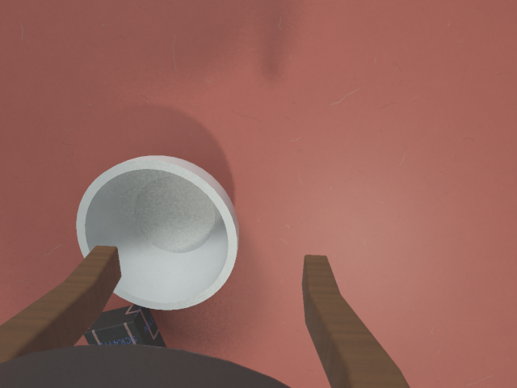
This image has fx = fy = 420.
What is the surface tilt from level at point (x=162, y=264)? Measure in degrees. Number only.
51
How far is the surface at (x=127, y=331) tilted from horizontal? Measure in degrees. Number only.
0
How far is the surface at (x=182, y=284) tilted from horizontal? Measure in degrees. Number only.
73
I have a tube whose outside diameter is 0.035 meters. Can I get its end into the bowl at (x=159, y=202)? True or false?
true
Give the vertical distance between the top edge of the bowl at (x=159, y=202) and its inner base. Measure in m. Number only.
0.033
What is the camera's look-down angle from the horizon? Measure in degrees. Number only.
70
